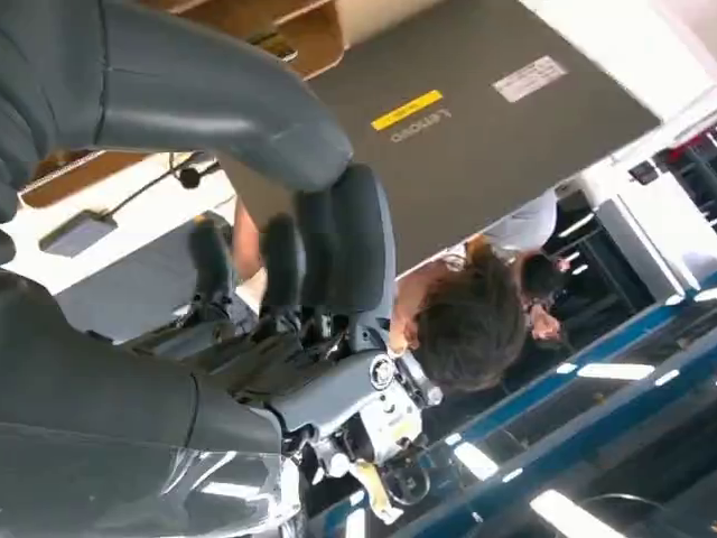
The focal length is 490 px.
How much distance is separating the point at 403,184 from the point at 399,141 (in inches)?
1.91

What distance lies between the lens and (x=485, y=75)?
1.557 feet

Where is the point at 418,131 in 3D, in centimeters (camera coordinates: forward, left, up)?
(45.5, -5.6, 12.8)

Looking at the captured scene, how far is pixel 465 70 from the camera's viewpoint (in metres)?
0.481

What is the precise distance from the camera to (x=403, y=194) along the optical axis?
0.426 meters

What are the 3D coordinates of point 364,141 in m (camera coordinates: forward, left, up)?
(0.458, -0.006, 0.120)

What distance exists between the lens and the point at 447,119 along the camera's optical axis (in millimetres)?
456

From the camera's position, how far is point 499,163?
0.428m

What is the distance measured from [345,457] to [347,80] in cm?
183.3

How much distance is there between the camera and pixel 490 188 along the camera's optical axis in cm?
41.7

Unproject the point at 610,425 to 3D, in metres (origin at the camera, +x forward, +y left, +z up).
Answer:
(4.278, -2.215, -1.378)

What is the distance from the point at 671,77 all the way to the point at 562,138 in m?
0.233

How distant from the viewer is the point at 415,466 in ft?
7.210

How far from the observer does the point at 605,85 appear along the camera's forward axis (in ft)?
1.483

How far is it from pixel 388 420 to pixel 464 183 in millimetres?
1809

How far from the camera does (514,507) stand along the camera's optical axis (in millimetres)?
4132
